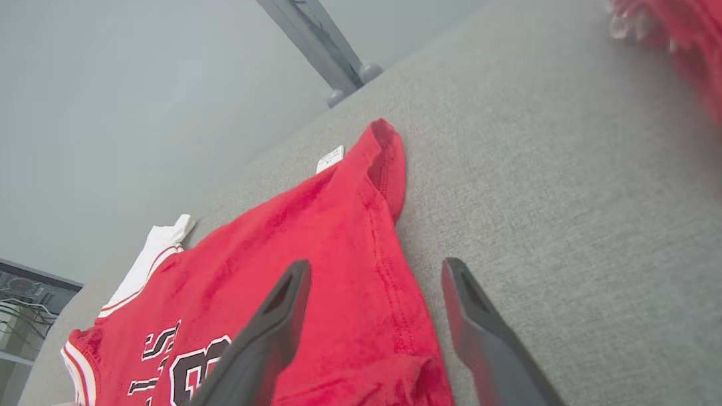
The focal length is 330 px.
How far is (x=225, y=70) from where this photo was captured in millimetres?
606

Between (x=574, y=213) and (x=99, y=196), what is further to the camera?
(x=99, y=196)

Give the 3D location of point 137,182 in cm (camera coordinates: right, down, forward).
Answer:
(-50.2, -4.5, 75.5)

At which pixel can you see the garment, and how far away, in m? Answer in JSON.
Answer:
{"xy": [320, 253], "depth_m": 0.216}

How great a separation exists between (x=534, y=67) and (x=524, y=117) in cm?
4.5

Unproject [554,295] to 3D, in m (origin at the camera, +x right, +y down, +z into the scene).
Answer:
(0.086, 0.041, 0.139)

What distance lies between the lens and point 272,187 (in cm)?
34.1

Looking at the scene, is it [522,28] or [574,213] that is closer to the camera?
[574,213]

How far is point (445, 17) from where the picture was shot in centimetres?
56.9

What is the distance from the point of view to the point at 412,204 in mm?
219

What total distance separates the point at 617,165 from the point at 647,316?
0.073m

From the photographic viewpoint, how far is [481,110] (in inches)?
9.10

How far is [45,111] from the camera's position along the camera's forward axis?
63.0 centimetres

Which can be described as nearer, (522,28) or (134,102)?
(522,28)

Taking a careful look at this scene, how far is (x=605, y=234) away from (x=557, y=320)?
44 millimetres

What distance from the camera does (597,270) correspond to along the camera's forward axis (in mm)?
134

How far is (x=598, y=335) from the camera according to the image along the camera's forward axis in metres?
0.121

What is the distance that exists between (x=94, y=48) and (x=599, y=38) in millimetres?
706
